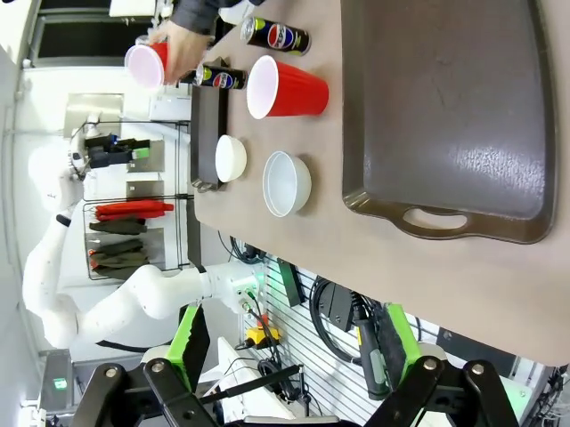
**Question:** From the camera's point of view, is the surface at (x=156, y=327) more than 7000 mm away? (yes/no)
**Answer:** no

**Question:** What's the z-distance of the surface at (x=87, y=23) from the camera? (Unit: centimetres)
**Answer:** The camera is 252.5 cm from the surface at (x=87, y=23).

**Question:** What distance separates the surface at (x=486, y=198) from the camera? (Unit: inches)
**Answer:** About 11.5 in from the camera.

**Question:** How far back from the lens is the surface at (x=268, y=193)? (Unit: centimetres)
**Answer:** Around 59.4 cm.

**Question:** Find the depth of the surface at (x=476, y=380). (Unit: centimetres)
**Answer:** The surface at (x=476, y=380) sits about 8.1 cm away.

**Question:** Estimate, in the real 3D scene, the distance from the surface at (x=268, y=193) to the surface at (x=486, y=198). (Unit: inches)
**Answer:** 15.3 in or so.

